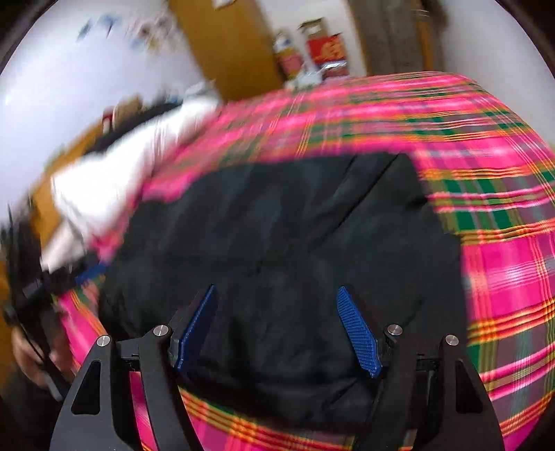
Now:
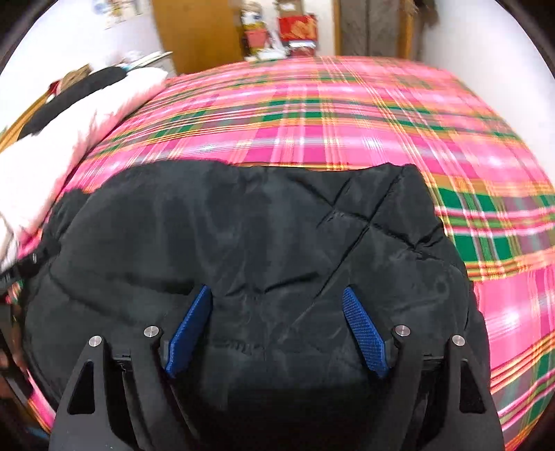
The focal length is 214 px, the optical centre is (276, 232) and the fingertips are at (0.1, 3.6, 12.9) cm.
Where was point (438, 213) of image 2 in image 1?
[440, 197]
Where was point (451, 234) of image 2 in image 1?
[449, 211]
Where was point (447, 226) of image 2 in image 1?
[447, 206]
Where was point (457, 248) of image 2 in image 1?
[455, 222]
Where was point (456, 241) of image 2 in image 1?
[455, 216]
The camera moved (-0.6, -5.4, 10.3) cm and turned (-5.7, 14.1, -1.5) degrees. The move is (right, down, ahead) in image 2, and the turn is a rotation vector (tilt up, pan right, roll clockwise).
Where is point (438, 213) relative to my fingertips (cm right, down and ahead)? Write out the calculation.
Same point in image 1: (440, 197)
Lens distortion: too large to triangulate
Depth by eye ≈ 20.4 cm
Right of the camera ≈ 19.8 cm
Down from the camera ≈ -2.4 cm
From the fingertips = (right, down, depth) − fingertips = (19.8, -2.4, 20.4) − (0.1, 3.6, 12.9) = (19.7, -6.0, 7.5) cm
If I closed now, would that point be between the fingertips? no
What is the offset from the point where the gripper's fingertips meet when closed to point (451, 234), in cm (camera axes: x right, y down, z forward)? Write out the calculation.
Same point in image 1: (449, 211)
Lens distortion: too large to triangulate
Depth by eye ≈ 18.7 cm
Right of the camera ≈ 20.4 cm
Down from the camera ≈ 0.2 cm
From the fingertips = (right, down, depth) − fingertips = (20.4, 0.2, 18.7) − (0.1, 3.6, 12.9) = (20.3, -3.4, 5.8) cm
If I closed now, would that point be between the fingertips? no
